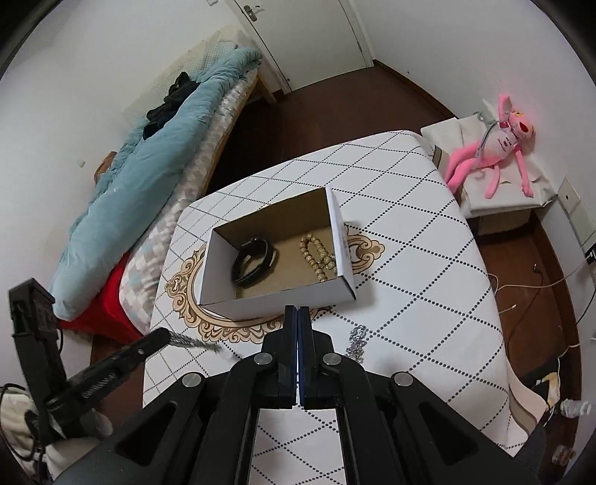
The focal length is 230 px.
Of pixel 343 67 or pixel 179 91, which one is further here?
pixel 343 67

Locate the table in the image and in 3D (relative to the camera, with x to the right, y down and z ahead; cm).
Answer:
[428,261], at (15.4, 0.9, 23.7)

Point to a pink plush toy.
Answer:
(496, 146)

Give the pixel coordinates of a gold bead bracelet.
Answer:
[316,255]

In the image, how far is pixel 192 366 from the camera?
30.2 centimetres

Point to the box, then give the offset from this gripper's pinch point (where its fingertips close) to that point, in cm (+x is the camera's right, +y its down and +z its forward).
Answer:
[275,302], offset (-2.4, 1.6, 11.7)

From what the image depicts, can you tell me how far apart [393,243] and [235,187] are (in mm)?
352

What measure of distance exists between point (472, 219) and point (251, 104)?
2189 mm

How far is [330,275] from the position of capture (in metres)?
0.281

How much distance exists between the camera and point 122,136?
1.794 m

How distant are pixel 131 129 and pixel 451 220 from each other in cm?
282.5

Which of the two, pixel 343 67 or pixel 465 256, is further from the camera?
pixel 343 67

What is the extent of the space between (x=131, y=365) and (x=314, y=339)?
151 millimetres

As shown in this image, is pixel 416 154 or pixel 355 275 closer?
pixel 355 275

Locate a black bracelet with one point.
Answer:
(253, 261)

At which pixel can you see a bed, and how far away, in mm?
(157, 156), 547 mm

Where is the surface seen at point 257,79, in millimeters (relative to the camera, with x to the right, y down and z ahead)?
(-321, -1449, 1490)

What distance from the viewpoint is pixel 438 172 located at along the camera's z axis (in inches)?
11.29

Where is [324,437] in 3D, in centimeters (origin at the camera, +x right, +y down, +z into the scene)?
(3.0, 19.8, 18.9)

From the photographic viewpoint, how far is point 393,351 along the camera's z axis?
0.209 meters

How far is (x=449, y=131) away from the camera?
589 millimetres

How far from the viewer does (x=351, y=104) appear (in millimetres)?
1310

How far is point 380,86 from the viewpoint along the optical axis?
1.313 metres
